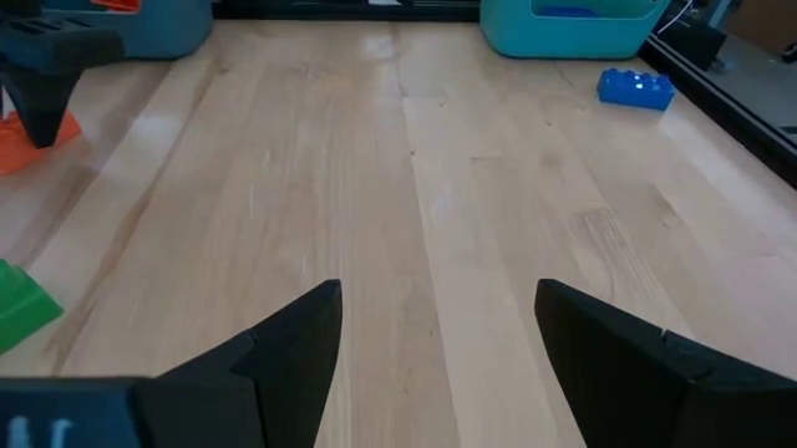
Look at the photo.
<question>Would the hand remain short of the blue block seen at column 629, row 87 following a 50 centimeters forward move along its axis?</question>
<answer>No.</answer>
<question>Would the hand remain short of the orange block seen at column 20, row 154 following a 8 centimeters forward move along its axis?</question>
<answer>Yes.</answer>
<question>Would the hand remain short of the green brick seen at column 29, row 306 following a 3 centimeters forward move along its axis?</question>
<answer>Yes.</answer>
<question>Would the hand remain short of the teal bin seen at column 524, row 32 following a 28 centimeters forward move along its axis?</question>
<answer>Yes.</answer>
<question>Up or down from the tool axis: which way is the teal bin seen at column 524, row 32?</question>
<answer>Up.</answer>
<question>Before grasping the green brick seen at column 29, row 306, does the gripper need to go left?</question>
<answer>Yes.</answer>
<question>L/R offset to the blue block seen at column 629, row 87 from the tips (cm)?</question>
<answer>Right: 20.6 centimeters.</answer>
